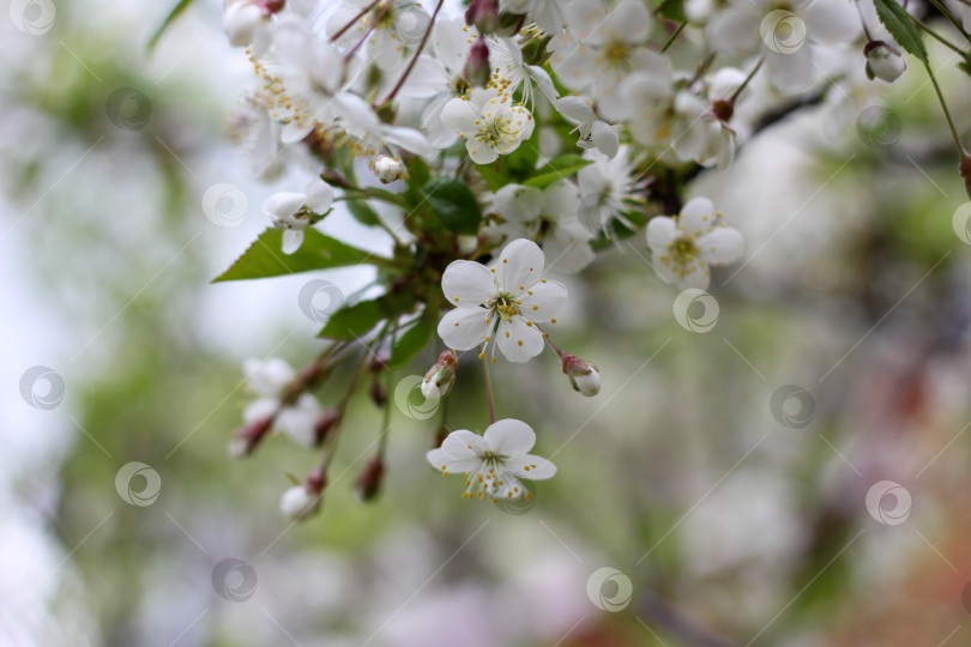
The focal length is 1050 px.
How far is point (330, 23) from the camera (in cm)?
21.1
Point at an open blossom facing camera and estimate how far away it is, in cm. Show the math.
Position in the image: (501, 302)
Endpoints: (439, 327), (561, 283)
Size in the image = √((561 − 439)² + (327 − 283)²) = 130 px
Actual size ≈ 2.6 cm
Depth = focal length × actual size ÷ size in the image = 1050 × 2.6 ÷ 130 = 21.0 cm
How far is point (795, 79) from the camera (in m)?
0.190
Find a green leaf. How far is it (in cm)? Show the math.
Position in the image: (296, 261)
Endpoints: (212, 280), (385, 259)
Size in the image = √((385 − 212)² + (280 − 259)²) = 174 px
Actual size ≈ 3.8 cm
Depth = focal length × actual size ÷ size in the image = 1050 × 3.8 ÷ 174 = 22.9 cm
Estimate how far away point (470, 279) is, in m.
0.208
